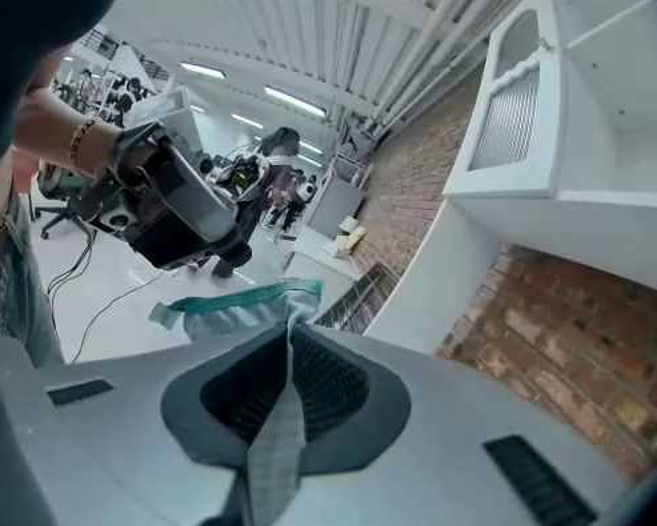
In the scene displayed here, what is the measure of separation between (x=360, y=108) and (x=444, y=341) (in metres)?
3.434

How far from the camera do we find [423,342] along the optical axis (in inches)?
23.70

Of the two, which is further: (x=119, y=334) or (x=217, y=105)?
(x=217, y=105)

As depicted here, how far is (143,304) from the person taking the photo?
3.306 ft

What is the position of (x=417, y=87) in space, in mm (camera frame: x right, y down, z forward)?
(943, -1620, 1440)

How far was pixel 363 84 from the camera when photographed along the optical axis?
2.257m

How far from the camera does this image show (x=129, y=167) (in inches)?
3.98

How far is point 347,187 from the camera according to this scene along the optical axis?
263.0 centimetres

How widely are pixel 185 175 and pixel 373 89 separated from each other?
336.3 centimetres

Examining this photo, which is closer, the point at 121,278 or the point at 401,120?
the point at 121,278

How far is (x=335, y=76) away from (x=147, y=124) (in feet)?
11.295

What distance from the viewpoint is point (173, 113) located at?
0.108 metres

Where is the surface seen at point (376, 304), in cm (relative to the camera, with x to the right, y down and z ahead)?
(29.5, 25.6, 125.2)

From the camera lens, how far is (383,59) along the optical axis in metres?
1.598

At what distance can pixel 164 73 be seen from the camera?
2235 millimetres

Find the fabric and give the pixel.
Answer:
(229,301)

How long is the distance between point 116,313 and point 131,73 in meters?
4.723

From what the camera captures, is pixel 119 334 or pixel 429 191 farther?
pixel 429 191
